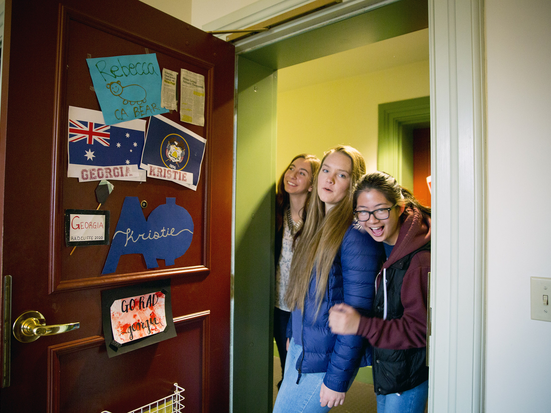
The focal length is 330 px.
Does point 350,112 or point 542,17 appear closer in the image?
point 542,17

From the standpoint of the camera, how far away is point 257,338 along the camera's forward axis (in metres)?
1.61

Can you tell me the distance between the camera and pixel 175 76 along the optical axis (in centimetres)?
122

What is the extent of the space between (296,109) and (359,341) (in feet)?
9.16

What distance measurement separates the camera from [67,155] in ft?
3.13

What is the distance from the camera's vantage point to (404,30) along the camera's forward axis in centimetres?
125

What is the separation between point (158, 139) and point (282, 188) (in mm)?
977

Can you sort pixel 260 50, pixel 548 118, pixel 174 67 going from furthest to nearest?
pixel 260 50 → pixel 174 67 → pixel 548 118

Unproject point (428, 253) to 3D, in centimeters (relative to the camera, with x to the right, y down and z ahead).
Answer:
(53, 16, 114)

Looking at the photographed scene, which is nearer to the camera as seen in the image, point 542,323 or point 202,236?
point 542,323

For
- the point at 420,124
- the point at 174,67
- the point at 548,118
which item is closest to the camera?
the point at 548,118

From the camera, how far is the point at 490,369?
843 millimetres

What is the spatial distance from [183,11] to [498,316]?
1.75m

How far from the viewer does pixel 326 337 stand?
1287 millimetres

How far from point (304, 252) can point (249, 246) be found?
0.26 m

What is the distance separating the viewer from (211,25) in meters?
1.46

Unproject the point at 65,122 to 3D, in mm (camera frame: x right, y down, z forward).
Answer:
(-614, -245, 947)

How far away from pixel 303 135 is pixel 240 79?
2.03 m

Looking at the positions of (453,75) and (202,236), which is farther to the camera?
(202,236)

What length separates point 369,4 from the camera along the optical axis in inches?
43.2

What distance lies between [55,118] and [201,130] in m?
0.52

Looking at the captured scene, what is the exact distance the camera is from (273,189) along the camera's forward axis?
1.71 meters

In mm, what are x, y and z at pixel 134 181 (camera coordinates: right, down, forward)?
(-481, -85, 1109)
